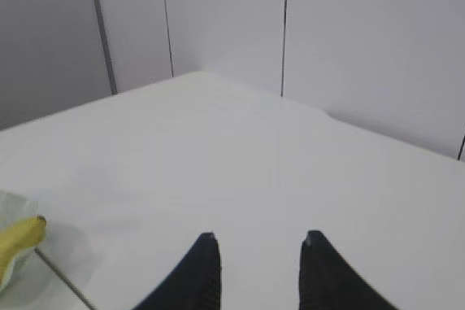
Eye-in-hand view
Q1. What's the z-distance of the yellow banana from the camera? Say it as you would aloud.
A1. Forty-three centimetres

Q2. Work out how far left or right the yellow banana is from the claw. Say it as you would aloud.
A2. Twenty-five centimetres to the left

